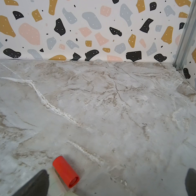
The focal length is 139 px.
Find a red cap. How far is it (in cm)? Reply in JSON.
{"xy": [65, 171], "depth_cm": 17.3}
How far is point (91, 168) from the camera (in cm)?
19.2
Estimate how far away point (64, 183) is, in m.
0.175
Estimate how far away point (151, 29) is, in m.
0.454
